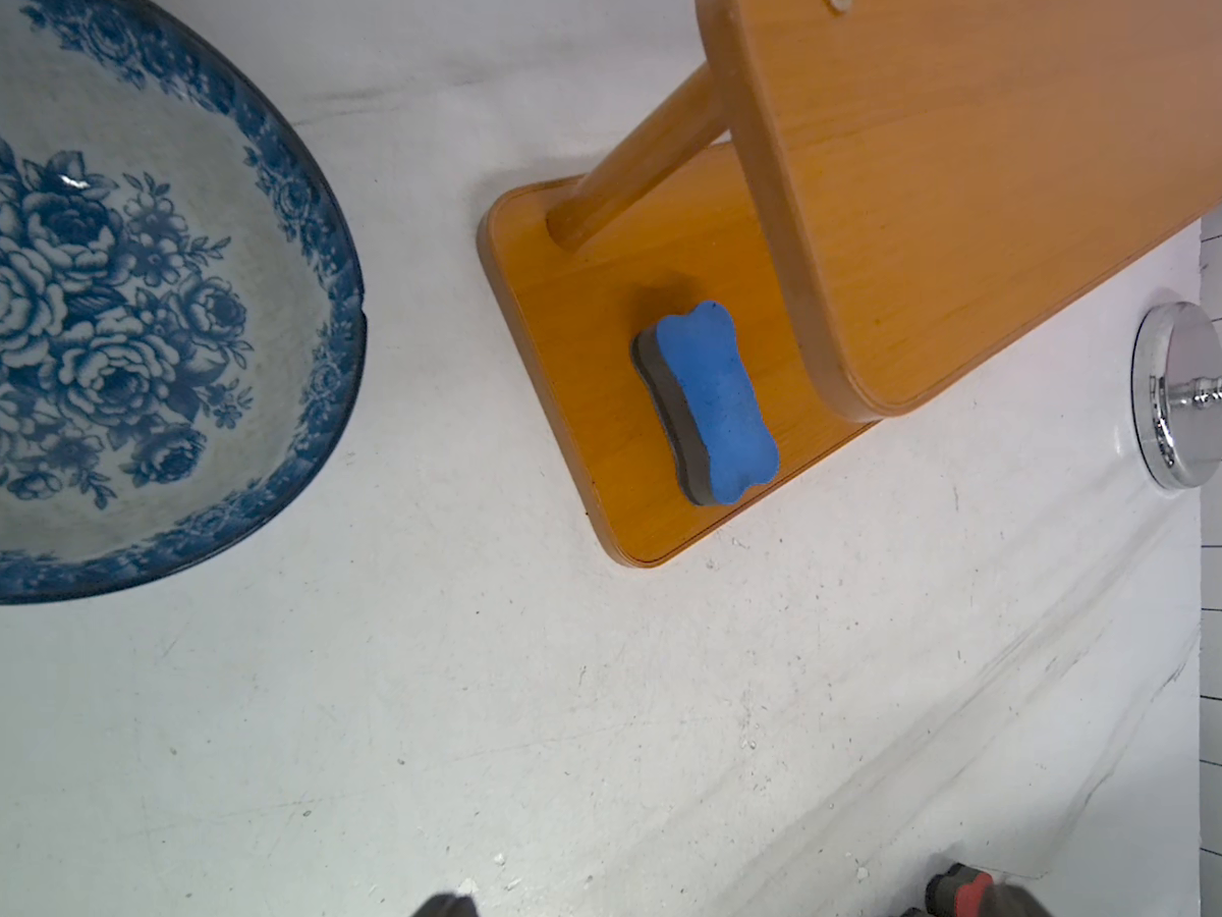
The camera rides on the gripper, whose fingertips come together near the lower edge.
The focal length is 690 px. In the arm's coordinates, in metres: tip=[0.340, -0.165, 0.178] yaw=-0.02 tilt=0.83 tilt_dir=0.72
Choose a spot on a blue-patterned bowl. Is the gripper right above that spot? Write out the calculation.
Blue-patterned bowl: at (34, 280)
Going straight down, the gripper lands at: (397, 715)
Offset right in the image ~ -0.086 m
Offset up in the image ~ 0.109 m
Image right, in the arm's axes = (cos(yaw), sin(yaw)) = (cos(-0.02), sin(-0.02)) = (1.000, -0.020)
Image up, in the arm's axes = (-sin(yaw), cos(yaw)) = (0.020, 1.000)
Move = offset right * image right + offset up * image up = -0.086 * (1.000, -0.020) + 0.109 * (0.020, 1.000) = (-0.084, 0.111) m
New position = tip + move = (0.340, -0.165) + (-0.084, 0.111) = (0.256, -0.054) m
Length of the move = sqrt((-0.084)**2 + 0.111**2) = 0.139 m
Lined up (within 0.02 m)? 0.139 >= 0.02, so no
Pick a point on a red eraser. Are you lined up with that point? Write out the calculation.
Red eraser: at (956, 892)
Going straight down, the gripper lands at: (397, 715)
Offset right in the image ~ 0.279 m
Offset up in the image ~ -0.120 m
Image right, in the arm's axes = (cos(yaw), sin(yaw)) = (cos(-0.02), sin(-0.02)) = (1.000, -0.020)
Image up, in the arm's axes = (-sin(yaw), cos(yaw)) = (0.020, 1.000)
Move = offset right * image right + offset up * image up = 0.279 * (1.000, -0.020) + (-0.120) * (0.020, 1.000) = (0.277, -0.126) m
New position = tip + move = (0.340, -0.165) + (0.277, -0.126) = (0.617, -0.291) m
Length of the move = sqrt(0.277**2 + (-0.126)**2) = 0.304 m
Lined up (within 0.02 m)? 0.304 >= 0.02, so no
